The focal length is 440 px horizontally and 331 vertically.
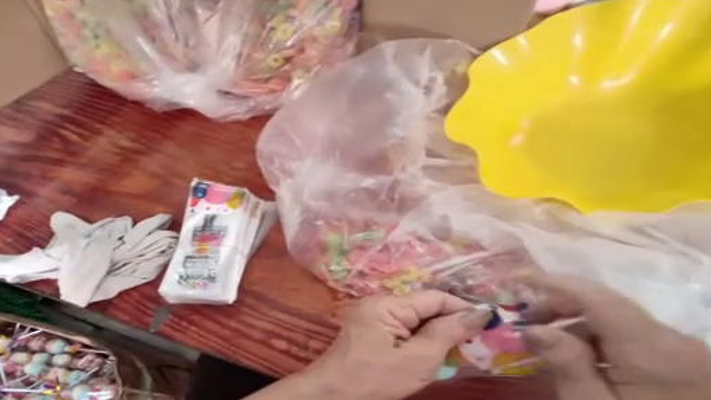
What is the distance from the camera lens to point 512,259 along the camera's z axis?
403 mm

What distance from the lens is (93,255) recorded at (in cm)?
34.6

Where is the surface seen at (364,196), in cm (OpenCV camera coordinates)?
(0.5, -0.2, 36.6)

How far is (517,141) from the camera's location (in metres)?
0.512

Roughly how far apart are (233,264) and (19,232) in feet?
0.881

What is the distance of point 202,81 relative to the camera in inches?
20.04

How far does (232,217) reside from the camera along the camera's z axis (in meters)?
0.394

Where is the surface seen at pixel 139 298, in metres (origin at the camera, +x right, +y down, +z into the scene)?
(-0.204, 0.119, 0.369)

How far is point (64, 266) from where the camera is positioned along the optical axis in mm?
347

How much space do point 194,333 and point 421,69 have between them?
0.348 meters

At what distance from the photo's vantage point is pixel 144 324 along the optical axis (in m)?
0.347

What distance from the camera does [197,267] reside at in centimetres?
35.2

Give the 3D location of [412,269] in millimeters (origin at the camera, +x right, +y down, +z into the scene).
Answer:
(47, 80, 386)

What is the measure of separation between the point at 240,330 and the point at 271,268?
85 millimetres

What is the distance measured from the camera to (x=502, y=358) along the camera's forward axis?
252mm
